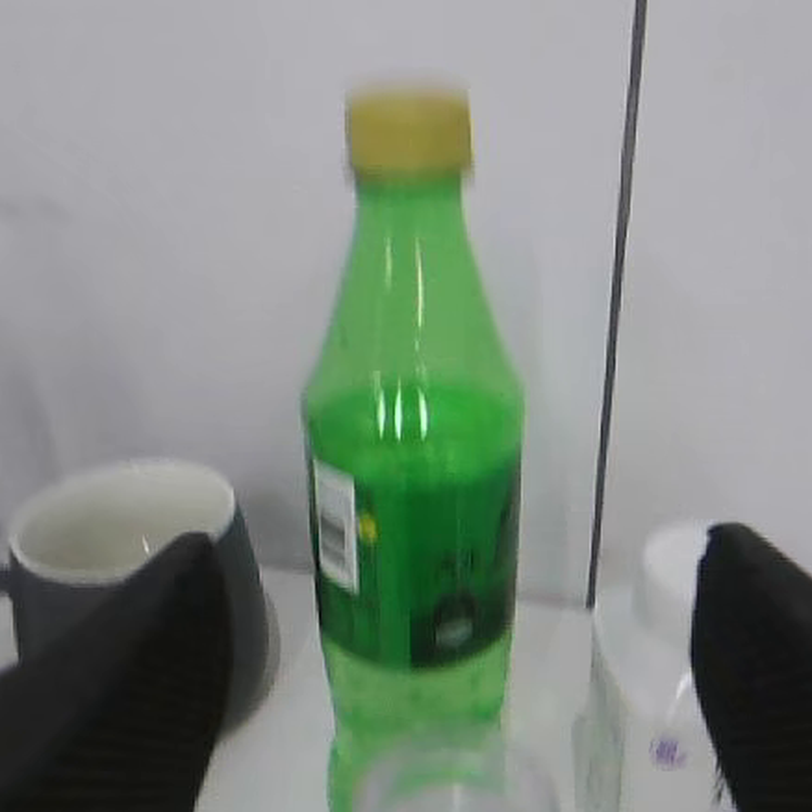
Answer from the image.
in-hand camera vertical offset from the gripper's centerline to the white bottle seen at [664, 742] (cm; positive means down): 11.0
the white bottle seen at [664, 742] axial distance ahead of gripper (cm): 8.6
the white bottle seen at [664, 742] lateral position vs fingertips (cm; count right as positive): 5.5
